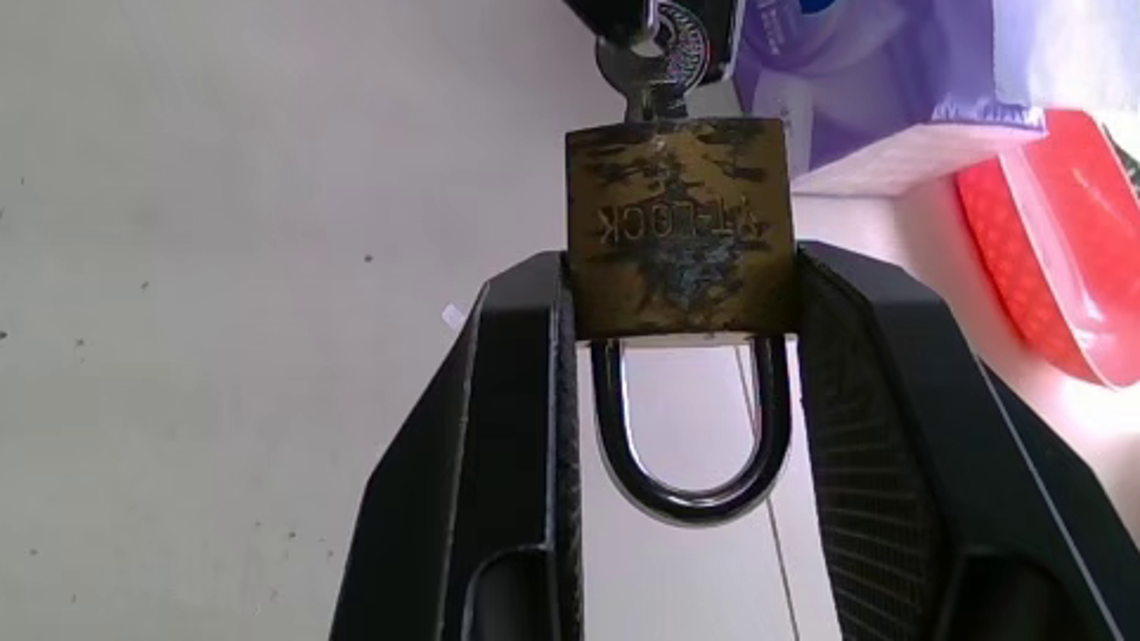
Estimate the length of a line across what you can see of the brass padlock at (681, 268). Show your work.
True size: about 4.4 cm
Edges: (672, 118), (698, 524)
Size in the image = sqrt((698 - 672)^2 + (524 - 118)^2) = 407 px
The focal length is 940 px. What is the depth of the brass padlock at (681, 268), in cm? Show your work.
Distance from the camera = focal length * true size / size in the image = 940 * 4.4 / 407 = 10.2 cm
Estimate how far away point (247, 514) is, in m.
0.18
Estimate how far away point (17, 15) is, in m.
0.19
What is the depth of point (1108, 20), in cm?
30.0
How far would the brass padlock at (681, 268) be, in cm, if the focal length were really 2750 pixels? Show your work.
Distance from the camera = focal length * true size / size in the image = 2750 * 4.4 / 407 = 29.7 cm
